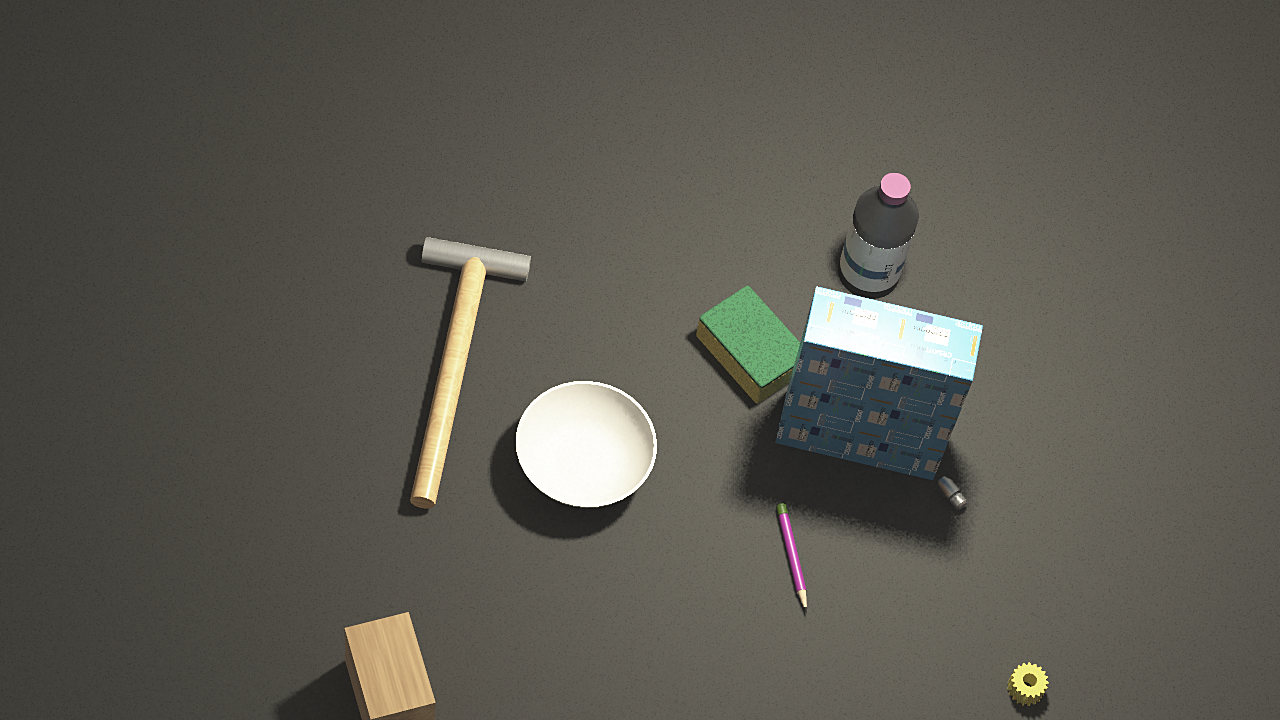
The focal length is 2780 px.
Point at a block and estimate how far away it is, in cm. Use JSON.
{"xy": [388, 670], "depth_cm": 258.3}
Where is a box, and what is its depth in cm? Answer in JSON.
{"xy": [878, 383], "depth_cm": 267.5}
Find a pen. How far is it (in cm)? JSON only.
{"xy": [792, 553], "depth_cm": 275.3}
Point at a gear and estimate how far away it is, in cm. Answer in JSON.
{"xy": [1028, 677], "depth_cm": 270.8}
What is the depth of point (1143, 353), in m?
2.912
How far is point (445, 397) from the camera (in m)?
2.786
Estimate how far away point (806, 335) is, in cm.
264.0
